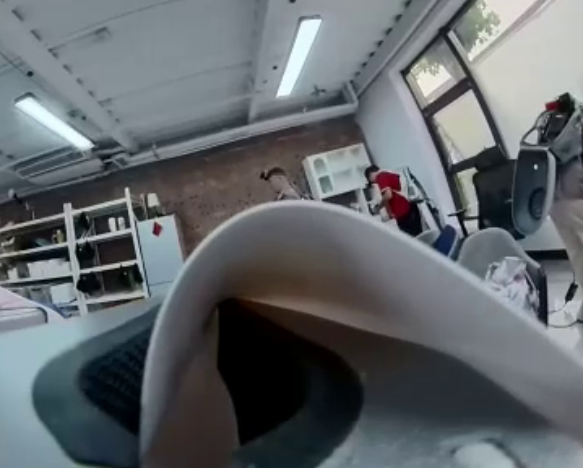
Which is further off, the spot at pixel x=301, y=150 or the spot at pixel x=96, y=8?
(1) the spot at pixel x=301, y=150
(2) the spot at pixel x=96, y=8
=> (1) the spot at pixel x=301, y=150
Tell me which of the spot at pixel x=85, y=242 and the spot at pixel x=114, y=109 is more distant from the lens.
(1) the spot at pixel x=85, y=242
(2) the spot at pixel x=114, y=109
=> (1) the spot at pixel x=85, y=242
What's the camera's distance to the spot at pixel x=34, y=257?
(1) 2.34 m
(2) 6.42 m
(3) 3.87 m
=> (1) 2.34 m
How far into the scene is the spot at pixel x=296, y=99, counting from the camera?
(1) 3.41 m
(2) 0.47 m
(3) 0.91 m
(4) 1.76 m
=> (1) 3.41 m
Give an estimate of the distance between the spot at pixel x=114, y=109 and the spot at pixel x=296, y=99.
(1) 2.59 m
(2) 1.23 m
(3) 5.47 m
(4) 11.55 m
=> (1) 2.59 m
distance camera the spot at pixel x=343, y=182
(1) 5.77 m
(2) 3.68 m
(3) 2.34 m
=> (2) 3.68 m
